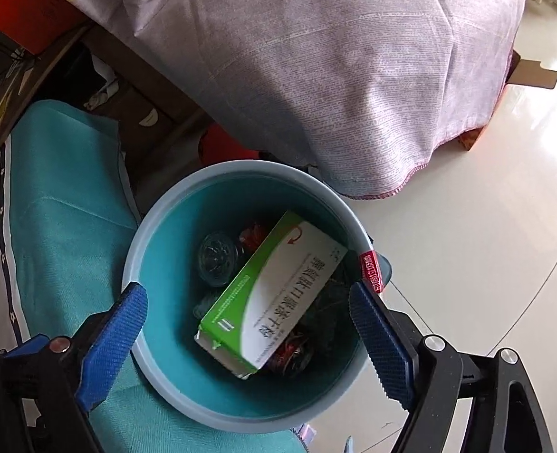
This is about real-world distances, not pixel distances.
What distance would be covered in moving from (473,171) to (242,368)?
643 mm

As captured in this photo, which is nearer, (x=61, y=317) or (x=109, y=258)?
(x=61, y=317)

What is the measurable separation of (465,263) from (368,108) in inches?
20.21

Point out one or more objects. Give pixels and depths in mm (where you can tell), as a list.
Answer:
- round teal trash bin (177,396): 219 mm
- clear round lid (216,256)
- purple-covered bulk (348,25): 196 mm
- teal cloth (63,206): 284 mm
- red can (291,356): 293 mm

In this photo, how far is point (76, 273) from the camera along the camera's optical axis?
0.245 m

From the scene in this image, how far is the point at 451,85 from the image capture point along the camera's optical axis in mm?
229

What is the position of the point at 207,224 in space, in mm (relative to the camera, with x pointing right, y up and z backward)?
(-79, 2, -323)

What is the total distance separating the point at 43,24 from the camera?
291mm

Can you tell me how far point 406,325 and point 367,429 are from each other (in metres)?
0.630

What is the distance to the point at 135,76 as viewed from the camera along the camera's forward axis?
0.455 metres

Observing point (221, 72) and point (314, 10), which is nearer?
point (314, 10)

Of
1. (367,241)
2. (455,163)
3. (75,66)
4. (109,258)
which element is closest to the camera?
(367,241)

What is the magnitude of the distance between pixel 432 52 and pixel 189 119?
56.7 cm

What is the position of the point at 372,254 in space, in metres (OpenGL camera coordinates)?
(0.066, -0.020, -0.199)

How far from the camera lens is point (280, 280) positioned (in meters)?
0.278

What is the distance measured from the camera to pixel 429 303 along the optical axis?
1.812 ft

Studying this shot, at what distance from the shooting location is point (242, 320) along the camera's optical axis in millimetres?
269

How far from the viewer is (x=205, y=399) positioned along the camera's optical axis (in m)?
0.230
